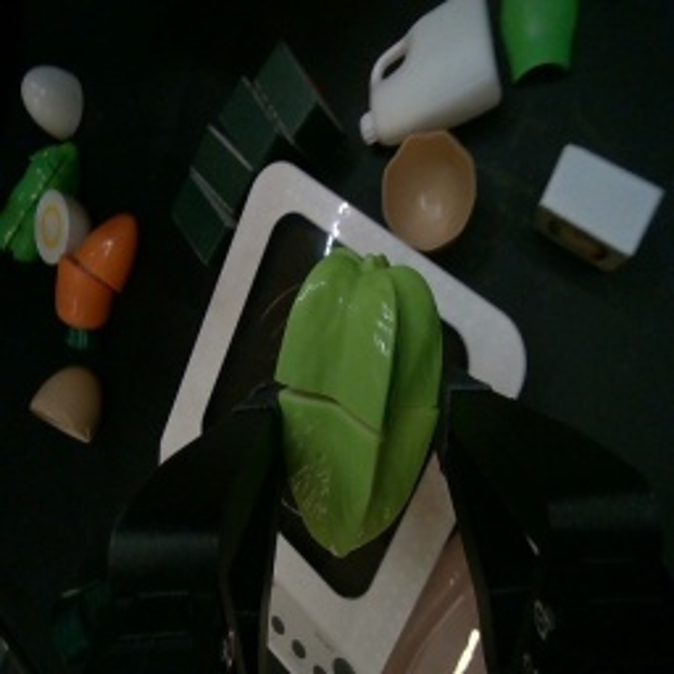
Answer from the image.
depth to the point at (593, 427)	20.5 cm.
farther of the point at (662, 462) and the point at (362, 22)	The point at (362, 22).
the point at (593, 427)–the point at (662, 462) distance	3.0 cm.
